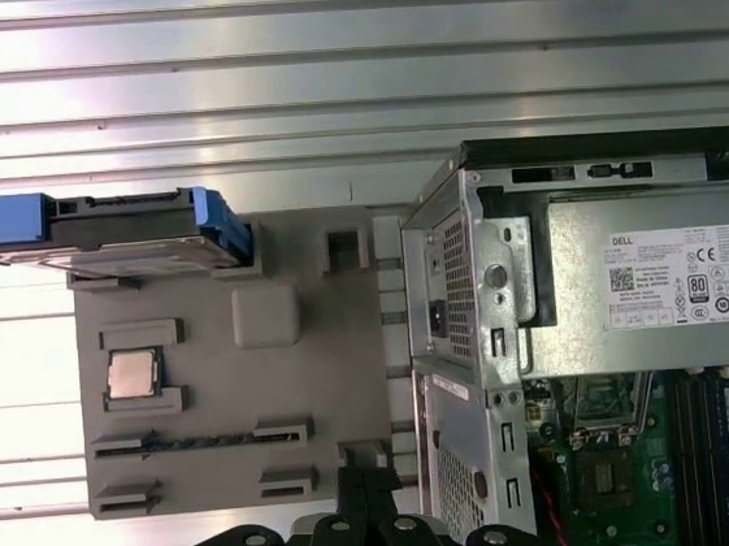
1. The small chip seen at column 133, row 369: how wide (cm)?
Somewhere near 3.4cm.
